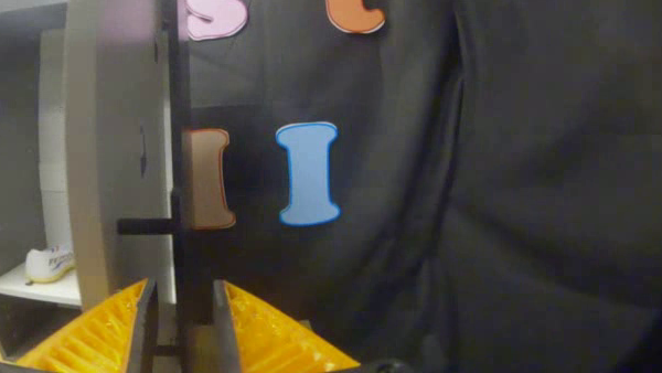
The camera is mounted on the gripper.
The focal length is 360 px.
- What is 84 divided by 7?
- 84 divided by 7 is 12.
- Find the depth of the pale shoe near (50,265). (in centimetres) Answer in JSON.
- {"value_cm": 46.0}
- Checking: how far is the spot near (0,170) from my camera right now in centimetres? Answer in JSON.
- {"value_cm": 44.3}
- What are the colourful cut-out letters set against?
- A wrinkled black cloth
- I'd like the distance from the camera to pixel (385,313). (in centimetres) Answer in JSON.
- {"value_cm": 93.0}
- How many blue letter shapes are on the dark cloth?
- There is one blue letter shape.
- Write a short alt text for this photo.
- An orange-fingered gripper in front of a black cloth with colourful letters, with a pale shoe on a shelf at the left.
